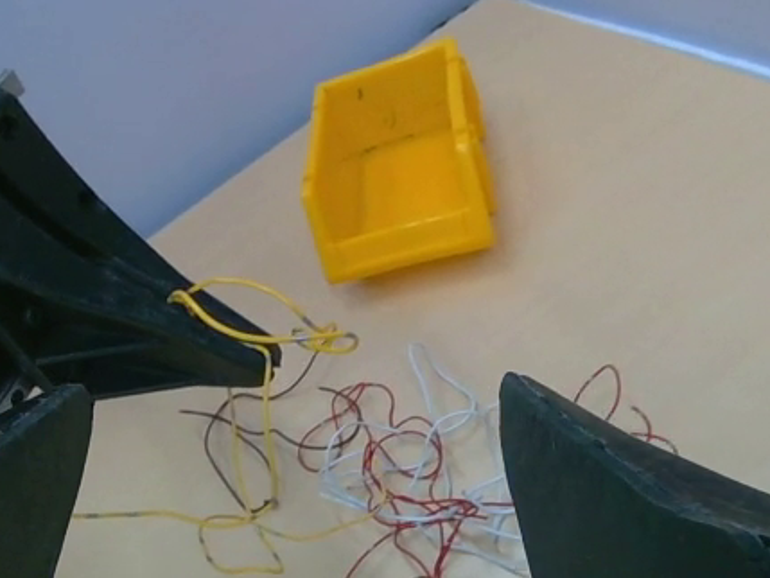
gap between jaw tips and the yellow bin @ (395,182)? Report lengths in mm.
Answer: Straight-line range from the fingertips to the yellow bin: 445mm.
